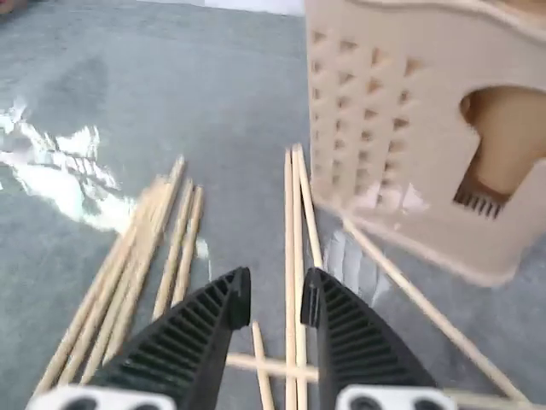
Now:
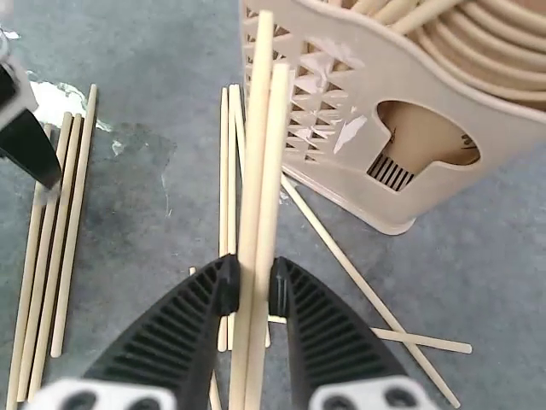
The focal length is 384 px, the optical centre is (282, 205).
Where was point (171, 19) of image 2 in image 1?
[237, 102]
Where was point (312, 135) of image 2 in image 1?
[385, 166]
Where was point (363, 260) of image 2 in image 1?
[458, 314]
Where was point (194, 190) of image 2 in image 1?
[260, 246]
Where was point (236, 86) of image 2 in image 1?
[299, 145]
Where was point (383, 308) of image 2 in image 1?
[495, 374]
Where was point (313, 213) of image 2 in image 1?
[391, 265]
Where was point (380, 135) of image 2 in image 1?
[465, 142]
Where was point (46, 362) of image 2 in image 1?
out of view
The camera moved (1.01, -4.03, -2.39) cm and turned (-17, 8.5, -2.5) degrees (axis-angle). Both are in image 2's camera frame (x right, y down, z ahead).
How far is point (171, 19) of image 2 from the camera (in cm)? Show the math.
Match in image 1: (237, 102)
Lens distortion: small
Corrected for the turn = (237, 102) rotated by (17, -8.5, 2.5) degrees = (175, -45)
Parallax in y = -45 − 19 = -64 px
Pixels from centre = -45 − 205 = -250 px
Depth = (focal length × move down − pixels from centre × move ahead) ÷ parallax = (384 × (-4.03) − (-250) × (-2.39)) ÷ (-64) = (-1547.52 − 597.5) ÷ (-64) = -2145.02 ÷ (-64) = 33.5 cm
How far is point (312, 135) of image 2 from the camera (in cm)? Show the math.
Match in image 1: (385, 166)
Lens distortion: small
Corrected for the turn = (385, 166) rotated by (17, -8.5, 2.5) degrees = (335, 50)
Parallax in y = 50 − 135 = -85 px
Pixels from centre = 50 − 205 = -155 px
Depth = (focal length × move down − pixels from centre × move ahead) ÷ parallax = (384 × (-4.03) − (-155) × (-2.39)) ÷ (-85) = (-1547.52 − 370.45) ÷ (-85) = -1917.97 ÷ (-85) = 22.6 cm
